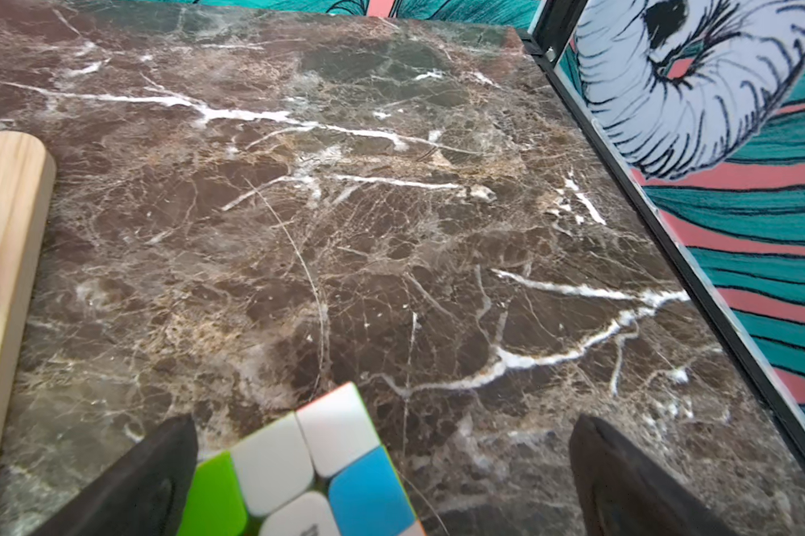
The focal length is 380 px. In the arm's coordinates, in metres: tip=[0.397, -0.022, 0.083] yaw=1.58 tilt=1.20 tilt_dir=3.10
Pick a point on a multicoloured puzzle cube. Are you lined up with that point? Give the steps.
Multicoloured puzzle cube: pixel (303, 488)
Going straight down, the gripper lands at: (375, 450)
Offset right in the image ≈ -0.018 m
Offset up in the image ≈ -0.009 m
Image right, in the arm's axes = (cos(yaw), sin(yaw)) = (cos(1.58), sin(1.58)) = (-0.009, 1.000)
Image up, in the arm's axes = (-sin(yaw), cos(yaw)) = (-1.000, -0.009)
Move = offset right × image right + offset up × image up = -0.018 × (-0.009, 1.000) + (-0.009) × (-1.000, -0.009) = (0.009, -0.018) m
Target = tip + move = (0.397, -0.022) + (0.009, -0.018) = (0.406, -0.040) m
Length of the move = √(0.009² + (-0.018)²) = 0.02012 m
Lined up (within 0.02 m)? 0.02012 ≥ 0.02, so no
